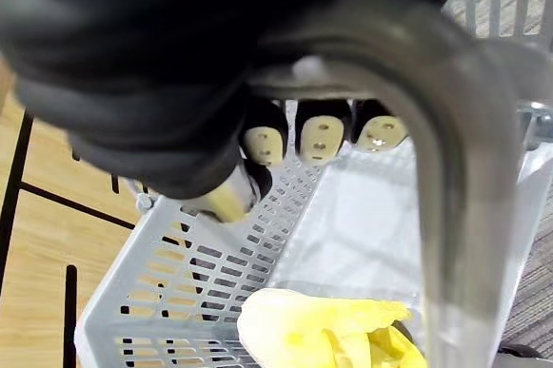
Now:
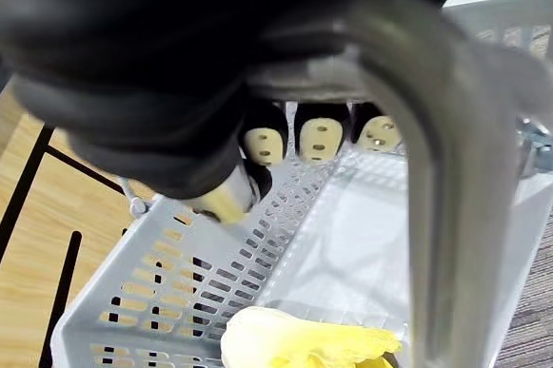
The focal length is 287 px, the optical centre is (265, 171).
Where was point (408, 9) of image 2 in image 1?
on the gripper
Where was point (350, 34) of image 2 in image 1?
on the gripper
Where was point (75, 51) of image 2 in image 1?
on the gripper
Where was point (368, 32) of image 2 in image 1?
on the gripper
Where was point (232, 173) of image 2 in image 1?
on the gripper
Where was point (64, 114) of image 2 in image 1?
on the gripper
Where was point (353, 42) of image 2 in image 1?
on the gripper
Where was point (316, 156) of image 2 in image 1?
on the gripper
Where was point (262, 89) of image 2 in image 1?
on the gripper
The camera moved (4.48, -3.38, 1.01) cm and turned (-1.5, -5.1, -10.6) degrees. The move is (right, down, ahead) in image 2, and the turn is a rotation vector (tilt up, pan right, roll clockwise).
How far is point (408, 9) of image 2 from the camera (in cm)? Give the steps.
In image 1: it moves with the camera, so can't triangulate
Estimated depth ~ 5.0 cm
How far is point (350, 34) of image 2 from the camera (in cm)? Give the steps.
In image 1: it moves with the camera, so can't triangulate
Estimated depth ~ 5.5 cm
